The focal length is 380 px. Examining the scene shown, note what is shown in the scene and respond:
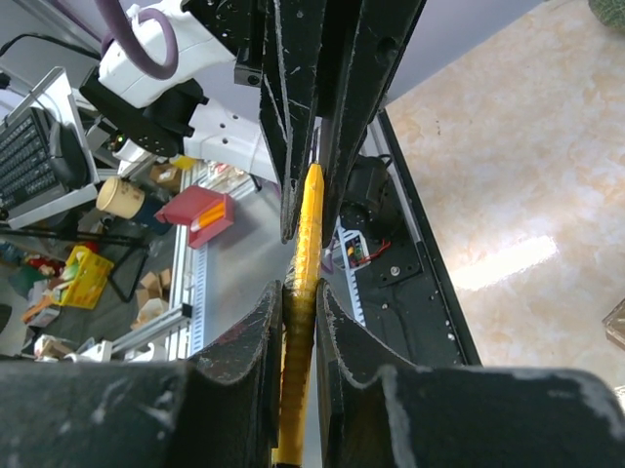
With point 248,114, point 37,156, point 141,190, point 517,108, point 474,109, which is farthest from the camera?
point 141,190

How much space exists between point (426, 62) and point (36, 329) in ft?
12.19

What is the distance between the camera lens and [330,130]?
157 mm

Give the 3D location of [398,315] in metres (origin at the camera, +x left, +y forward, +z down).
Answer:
(-0.118, 0.524, 0.107)

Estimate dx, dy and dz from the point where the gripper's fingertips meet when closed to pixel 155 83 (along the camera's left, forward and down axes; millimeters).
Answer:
(150, 223, -171)

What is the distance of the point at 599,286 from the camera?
0.40m

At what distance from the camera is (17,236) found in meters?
3.01

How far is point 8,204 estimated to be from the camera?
72.6 centimetres

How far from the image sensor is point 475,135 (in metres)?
0.58

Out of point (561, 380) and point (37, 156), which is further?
point (37, 156)

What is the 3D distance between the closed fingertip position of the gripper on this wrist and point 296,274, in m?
0.01

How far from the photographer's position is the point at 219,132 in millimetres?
458

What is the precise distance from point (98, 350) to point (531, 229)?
904mm

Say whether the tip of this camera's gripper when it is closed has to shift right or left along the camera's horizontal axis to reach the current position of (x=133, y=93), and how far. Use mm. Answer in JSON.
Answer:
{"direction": "left", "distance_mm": 179}

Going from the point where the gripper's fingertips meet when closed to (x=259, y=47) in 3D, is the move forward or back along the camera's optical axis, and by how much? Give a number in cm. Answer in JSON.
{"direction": "forward", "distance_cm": 4.0}

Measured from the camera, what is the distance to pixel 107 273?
2.97 metres

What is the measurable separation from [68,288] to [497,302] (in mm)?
3117

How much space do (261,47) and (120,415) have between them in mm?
192

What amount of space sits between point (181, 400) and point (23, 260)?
3.97m

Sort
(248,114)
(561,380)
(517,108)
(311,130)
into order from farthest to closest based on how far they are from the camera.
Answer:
(248,114), (517,108), (311,130), (561,380)

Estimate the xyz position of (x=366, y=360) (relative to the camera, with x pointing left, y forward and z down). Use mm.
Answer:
(-11, 77, 25)

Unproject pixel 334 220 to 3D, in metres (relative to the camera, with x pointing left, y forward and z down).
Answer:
(-0.009, 0.159, -0.007)

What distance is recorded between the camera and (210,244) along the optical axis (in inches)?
34.93

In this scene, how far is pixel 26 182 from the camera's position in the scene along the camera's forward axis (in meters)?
0.68

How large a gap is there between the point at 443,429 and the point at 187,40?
1.076 feet

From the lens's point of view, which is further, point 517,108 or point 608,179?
point 517,108

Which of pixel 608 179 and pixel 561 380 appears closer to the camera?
pixel 561 380
